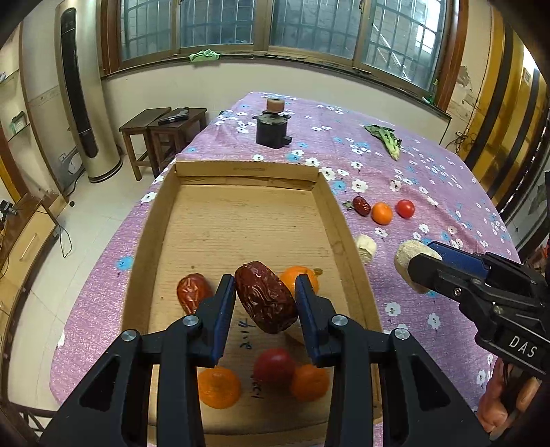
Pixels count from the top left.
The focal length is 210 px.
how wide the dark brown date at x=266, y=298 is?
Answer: 2.5 cm
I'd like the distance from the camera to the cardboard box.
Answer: 25.0 cm
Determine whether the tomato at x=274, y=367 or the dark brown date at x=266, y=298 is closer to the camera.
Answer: the dark brown date
